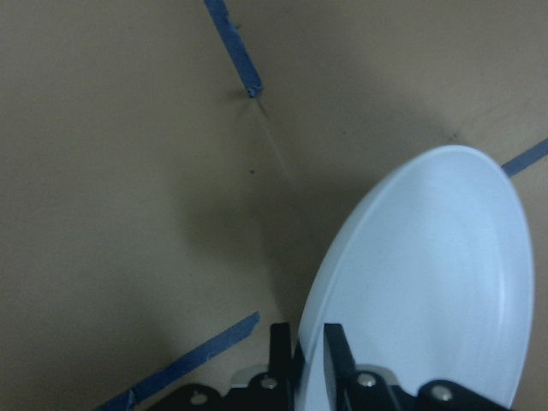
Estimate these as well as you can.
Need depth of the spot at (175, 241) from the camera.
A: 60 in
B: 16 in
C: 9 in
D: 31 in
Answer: C
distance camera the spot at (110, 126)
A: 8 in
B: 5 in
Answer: A
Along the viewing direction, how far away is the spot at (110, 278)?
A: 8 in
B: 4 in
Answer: A
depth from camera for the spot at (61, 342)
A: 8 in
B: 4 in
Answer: A
